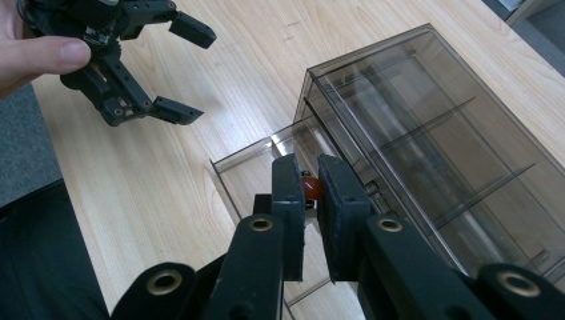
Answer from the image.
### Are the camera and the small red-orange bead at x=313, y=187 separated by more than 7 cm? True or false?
true

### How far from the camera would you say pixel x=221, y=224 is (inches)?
11.1 in

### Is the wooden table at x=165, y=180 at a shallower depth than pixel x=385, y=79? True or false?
false

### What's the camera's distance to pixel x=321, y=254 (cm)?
27.9 cm

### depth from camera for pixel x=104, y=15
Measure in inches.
8.2 in

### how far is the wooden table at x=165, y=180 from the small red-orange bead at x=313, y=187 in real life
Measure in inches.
9.4 in

